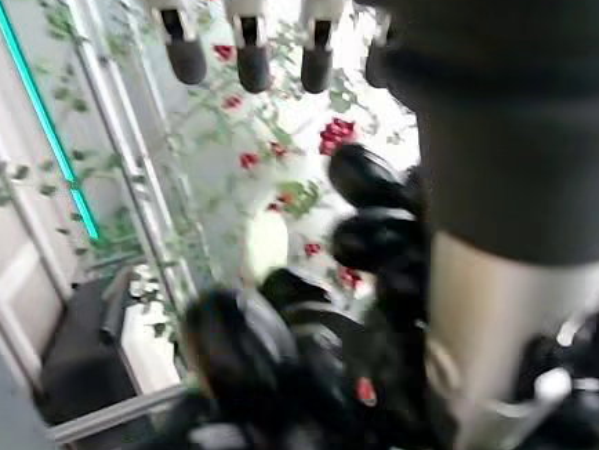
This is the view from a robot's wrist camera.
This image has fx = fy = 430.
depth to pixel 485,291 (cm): 7.1
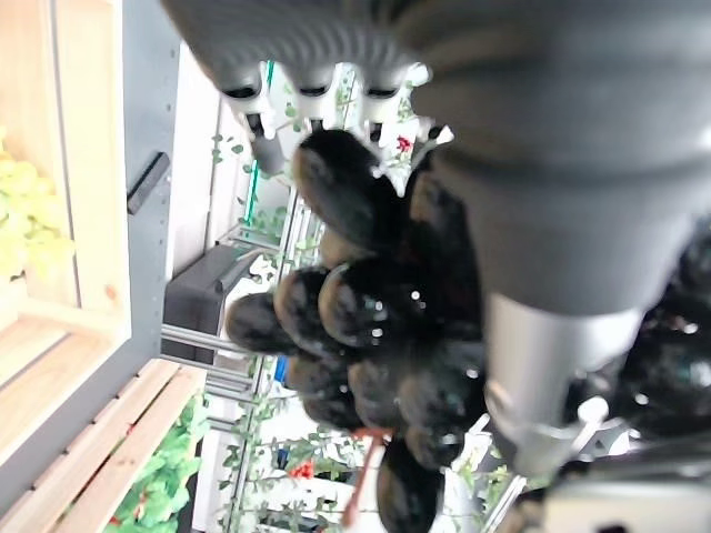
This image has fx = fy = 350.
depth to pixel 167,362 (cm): 76.9
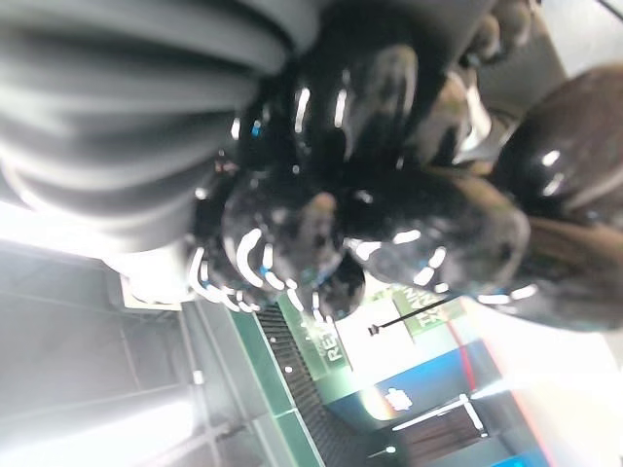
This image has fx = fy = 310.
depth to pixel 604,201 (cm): 6.3
